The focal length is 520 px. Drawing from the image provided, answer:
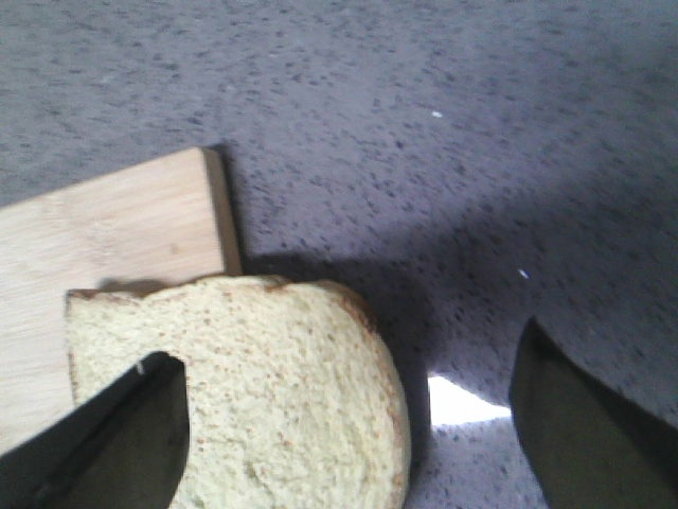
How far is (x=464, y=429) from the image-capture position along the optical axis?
20.9cm

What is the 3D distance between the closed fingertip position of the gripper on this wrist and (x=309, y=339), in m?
0.082

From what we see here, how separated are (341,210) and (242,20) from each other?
4.15 inches

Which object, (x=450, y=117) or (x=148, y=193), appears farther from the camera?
(x=148, y=193)

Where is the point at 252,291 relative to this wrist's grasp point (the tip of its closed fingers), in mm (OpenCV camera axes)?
(-36, -13, 88)

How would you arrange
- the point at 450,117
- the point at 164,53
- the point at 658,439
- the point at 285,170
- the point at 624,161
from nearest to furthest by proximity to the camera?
the point at 658,439
the point at 624,161
the point at 450,117
the point at 285,170
the point at 164,53

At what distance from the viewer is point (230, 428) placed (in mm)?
205

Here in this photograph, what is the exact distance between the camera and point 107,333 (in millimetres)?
225

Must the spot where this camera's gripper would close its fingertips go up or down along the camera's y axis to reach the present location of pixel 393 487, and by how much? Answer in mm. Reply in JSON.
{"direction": "down", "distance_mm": 55}

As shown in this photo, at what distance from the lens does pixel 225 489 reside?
20.4 centimetres

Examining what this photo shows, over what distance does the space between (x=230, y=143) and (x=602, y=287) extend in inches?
6.71

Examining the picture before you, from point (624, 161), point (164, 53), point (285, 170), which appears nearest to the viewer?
point (624, 161)

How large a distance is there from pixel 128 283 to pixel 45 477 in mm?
183

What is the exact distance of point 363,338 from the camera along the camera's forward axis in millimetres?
192

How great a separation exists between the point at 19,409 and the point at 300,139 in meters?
0.192

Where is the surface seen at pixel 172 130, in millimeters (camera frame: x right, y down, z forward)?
(-80, -55, 258)

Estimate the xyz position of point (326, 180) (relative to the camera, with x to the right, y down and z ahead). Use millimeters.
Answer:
(-4, -27, 233)

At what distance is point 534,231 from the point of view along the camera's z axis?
205 mm

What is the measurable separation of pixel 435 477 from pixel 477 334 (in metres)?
0.060

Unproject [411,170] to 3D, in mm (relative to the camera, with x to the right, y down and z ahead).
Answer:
(32, -31, 221)

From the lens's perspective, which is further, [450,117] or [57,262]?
[57,262]

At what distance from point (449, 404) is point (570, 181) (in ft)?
0.327

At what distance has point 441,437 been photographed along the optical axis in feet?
0.696

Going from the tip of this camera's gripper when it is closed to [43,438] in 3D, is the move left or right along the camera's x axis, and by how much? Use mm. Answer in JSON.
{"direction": "left", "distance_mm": 47}

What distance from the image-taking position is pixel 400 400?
191 millimetres

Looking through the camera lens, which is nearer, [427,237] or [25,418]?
[427,237]

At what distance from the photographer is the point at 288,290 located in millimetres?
201
